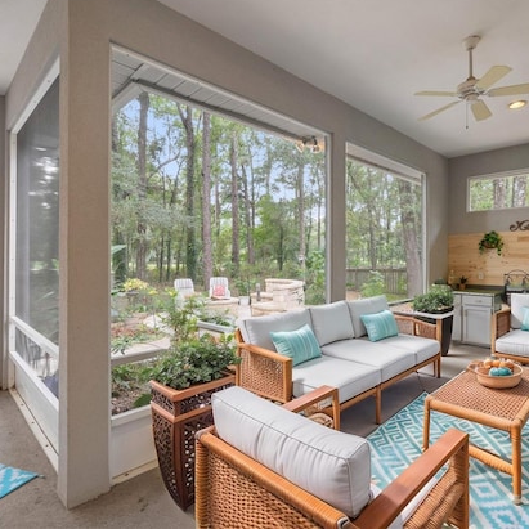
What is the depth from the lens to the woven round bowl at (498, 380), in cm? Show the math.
Edges: (475, 378), (521, 376)
True size across the line of sight ≈ 33.1 cm
Apparent size = sqrt((521 - 475)^2 + (378 - 376)^2) = 46 px
Focal length ≈ 360 px
Distance from the camera = focal length * true size / apparent size = 360 * 33.1 / 46 = 259.0 cm
